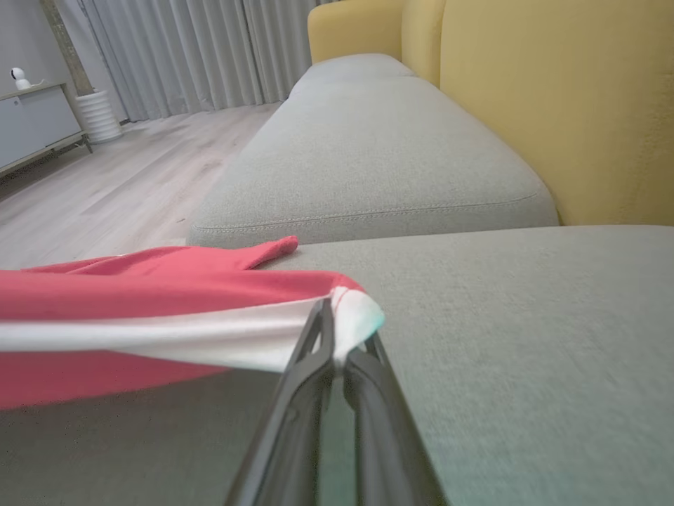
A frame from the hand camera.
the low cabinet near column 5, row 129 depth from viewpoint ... 1.99 meters
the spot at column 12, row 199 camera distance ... 1.95 meters
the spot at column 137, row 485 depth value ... 0.15 meters
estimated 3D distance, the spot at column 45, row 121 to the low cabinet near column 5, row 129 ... 0.33 meters
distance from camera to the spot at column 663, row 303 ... 0.22 meters
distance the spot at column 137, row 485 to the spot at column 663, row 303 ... 0.33 meters
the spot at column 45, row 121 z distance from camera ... 2.29 meters
